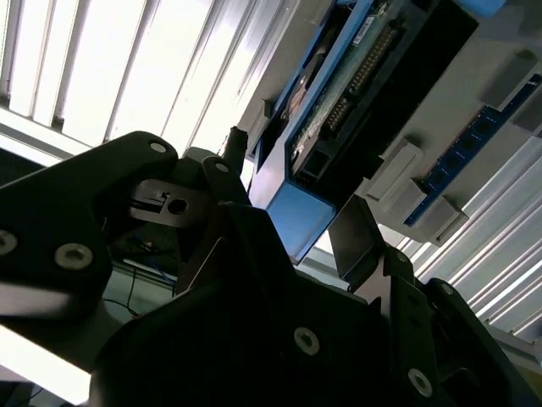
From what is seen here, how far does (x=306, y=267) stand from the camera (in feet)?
1.104

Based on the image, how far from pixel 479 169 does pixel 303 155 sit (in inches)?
8.98

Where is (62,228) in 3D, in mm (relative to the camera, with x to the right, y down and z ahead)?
(-42, 6, 67)

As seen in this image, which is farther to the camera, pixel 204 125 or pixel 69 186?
pixel 204 125

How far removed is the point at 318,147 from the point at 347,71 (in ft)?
0.090

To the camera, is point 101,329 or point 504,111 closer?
point 101,329

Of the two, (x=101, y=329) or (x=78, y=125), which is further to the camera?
(x=78, y=125)

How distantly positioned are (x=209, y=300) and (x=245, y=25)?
0.686 feet

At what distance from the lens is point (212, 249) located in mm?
96

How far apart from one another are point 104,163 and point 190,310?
0.047 meters

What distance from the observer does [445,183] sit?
252 mm

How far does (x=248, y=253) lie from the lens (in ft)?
0.267

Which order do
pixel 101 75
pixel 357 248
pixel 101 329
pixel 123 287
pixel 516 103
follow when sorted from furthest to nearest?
pixel 123 287, pixel 101 75, pixel 516 103, pixel 357 248, pixel 101 329

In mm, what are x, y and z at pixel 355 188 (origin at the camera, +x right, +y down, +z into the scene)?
(30, -4, 118)

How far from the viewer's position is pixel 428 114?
250mm

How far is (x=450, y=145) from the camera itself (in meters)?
0.262

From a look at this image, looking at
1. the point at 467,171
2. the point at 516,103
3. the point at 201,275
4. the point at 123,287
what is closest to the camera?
the point at 201,275

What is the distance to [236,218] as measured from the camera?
91 millimetres

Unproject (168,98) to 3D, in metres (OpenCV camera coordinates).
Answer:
(-0.077, -0.077, 0.254)

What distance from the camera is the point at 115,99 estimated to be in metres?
0.254

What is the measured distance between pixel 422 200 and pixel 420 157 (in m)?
0.034

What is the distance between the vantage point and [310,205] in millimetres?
117

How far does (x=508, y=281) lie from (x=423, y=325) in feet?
1.107
